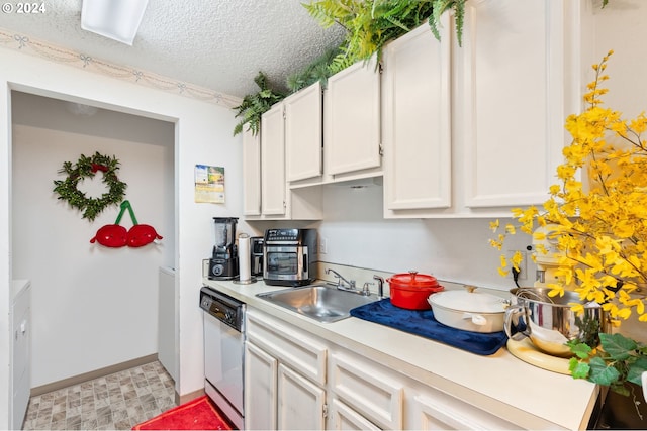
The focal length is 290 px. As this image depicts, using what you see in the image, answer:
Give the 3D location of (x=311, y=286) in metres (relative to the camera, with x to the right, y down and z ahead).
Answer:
(-0.08, 0.49, 2.04)

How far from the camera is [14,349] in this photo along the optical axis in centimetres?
173

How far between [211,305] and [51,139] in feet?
6.36

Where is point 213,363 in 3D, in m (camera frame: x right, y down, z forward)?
(-0.80, 1.08, 2.14)

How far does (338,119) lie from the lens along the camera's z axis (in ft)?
5.24

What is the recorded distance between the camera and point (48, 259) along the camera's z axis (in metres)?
2.39

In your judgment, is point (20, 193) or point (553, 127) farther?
point (20, 193)

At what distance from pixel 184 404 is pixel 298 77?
247 cm

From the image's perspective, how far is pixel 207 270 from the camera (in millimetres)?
2346

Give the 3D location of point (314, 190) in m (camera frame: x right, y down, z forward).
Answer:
(-0.06, -0.19, 2.21)

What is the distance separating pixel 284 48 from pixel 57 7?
1.13 meters

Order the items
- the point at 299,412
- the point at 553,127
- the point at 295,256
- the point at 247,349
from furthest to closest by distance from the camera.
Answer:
the point at 295,256 > the point at 247,349 > the point at 299,412 > the point at 553,127

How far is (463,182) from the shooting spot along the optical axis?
1.12m

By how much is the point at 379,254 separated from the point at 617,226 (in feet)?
4.03

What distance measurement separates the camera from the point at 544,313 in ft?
2.88

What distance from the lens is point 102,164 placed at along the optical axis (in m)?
2.59

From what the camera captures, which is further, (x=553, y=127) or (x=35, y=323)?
(x=35, y=323)

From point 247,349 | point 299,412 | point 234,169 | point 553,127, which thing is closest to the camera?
point 553,127

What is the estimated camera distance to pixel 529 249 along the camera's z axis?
126 cm

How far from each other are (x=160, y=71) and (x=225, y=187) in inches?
36.6

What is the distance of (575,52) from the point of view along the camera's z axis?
2.92ft

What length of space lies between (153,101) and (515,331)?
8.16 feet

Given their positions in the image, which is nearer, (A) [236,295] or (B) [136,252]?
(A) [236,295]
